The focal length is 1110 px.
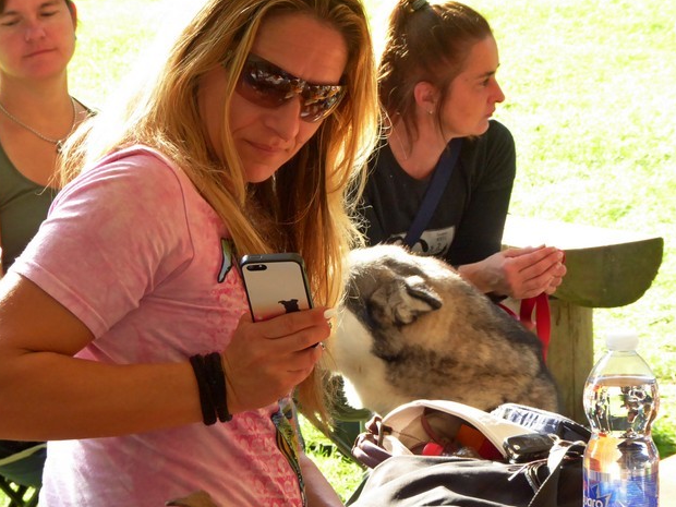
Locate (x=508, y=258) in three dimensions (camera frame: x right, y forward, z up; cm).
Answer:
(56, 360, -2)

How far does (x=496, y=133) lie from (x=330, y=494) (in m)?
2.13

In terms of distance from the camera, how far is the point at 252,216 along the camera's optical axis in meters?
1.95

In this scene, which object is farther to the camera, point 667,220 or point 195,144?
point 667,220

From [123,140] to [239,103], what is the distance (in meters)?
0.19

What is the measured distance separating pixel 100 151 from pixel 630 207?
21.6 feet

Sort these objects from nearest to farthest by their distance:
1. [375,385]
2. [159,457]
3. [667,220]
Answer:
1. [159,457]
2. [375,385]
3. [667,220]

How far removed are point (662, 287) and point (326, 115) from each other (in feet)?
16.4

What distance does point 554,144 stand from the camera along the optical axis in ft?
30.5

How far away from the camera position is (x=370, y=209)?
11.8 ft

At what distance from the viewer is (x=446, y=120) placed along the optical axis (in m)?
3.73

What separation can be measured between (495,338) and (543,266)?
365 mm

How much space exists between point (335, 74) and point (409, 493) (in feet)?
3.25

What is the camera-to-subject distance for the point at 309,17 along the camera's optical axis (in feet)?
5.91

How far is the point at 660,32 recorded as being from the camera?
11.8 meters

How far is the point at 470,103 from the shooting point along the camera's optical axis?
371 cm

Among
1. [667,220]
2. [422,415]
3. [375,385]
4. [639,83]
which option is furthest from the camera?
[639,83]

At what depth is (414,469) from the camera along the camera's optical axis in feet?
8.18

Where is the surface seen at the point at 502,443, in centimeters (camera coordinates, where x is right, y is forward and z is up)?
(38, 257, -44)

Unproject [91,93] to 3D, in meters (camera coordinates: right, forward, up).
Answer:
(-2.40, 10.82, 1.56)

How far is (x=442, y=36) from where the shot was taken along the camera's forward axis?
3.71 metres

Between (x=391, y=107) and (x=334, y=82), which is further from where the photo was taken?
(x=391, y=107)
